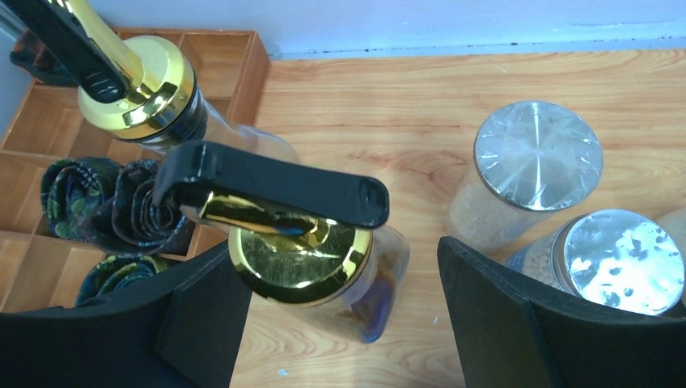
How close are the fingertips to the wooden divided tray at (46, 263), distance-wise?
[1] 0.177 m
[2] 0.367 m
2
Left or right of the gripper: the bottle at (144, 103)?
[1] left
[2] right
1
